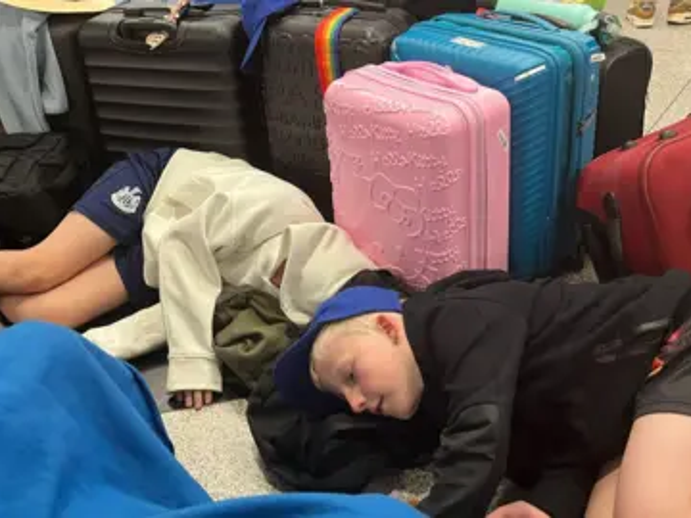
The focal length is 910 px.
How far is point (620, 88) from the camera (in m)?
1.821
